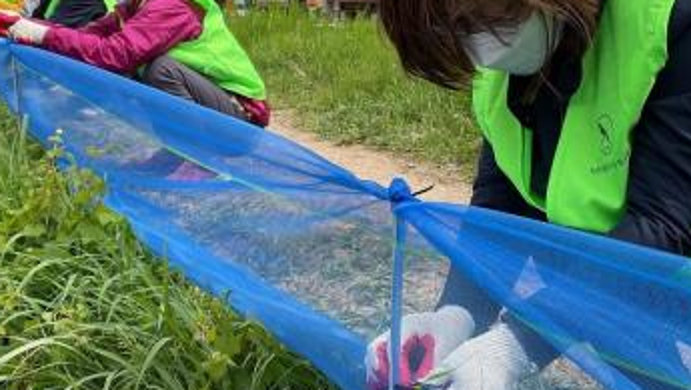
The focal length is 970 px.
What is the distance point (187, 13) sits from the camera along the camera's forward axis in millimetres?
3917

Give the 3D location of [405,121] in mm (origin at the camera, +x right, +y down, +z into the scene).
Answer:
(382, -471, 6134)

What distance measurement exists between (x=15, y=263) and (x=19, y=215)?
0.14 m

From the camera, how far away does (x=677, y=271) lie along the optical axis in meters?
1.12

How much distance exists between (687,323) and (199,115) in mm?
1262

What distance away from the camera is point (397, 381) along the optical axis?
5.11 feet

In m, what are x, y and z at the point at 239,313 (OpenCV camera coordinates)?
(-0.22, 0.25, 2.07)

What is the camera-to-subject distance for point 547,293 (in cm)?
130

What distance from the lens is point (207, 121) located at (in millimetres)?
2095

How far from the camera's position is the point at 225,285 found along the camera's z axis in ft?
6.81

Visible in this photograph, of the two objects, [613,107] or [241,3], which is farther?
[241,3]

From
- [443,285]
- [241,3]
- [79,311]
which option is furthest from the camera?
[241,3]

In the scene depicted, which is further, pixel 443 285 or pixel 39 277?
pixel 39 277

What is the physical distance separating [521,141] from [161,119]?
115 centimetres

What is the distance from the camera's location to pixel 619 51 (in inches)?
48.8

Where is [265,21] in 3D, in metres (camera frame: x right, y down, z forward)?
(-0.87, -1.89, 10.44)

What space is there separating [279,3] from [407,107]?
5738mm

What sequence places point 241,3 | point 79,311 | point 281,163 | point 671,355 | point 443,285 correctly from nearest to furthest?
1. point 671,355
2. point 443,285
3. point 281,163
4. point 79,311
5. point 241,3

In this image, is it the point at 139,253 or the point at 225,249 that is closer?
the point at 225,249

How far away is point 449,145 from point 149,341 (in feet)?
11.3

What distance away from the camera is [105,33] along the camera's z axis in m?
4.32

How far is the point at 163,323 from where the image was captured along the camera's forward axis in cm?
221

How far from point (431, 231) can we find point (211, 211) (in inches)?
32.8
